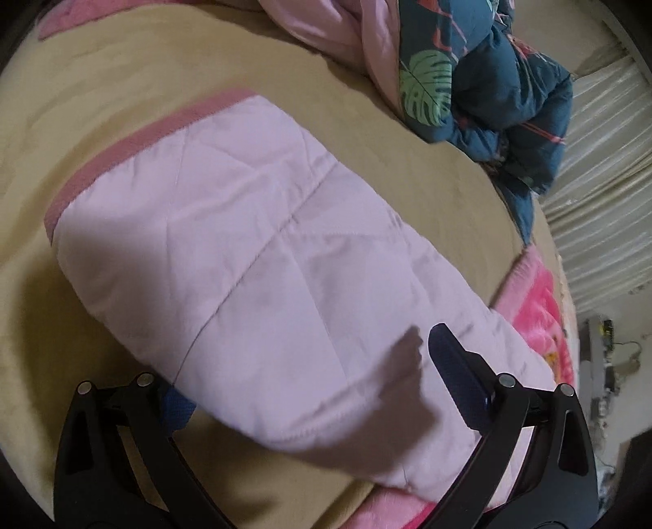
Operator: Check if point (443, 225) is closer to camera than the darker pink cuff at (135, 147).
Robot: no
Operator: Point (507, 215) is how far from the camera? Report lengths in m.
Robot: Around 0.436 m.
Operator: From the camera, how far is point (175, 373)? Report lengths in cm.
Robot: I'd say 6.6 cm.
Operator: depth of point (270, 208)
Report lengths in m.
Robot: 0.108 m.
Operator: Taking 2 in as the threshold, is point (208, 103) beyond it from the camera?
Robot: yes
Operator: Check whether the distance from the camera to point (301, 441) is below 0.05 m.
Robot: no
